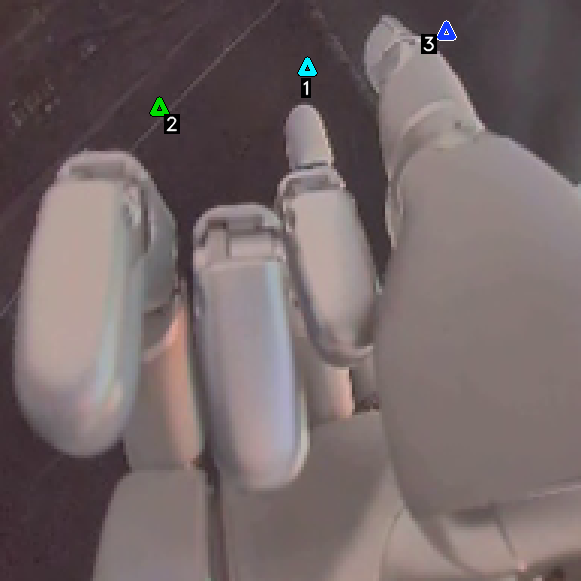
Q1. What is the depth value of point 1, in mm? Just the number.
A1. 864

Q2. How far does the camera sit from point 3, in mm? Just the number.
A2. 884

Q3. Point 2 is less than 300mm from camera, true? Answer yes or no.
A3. no

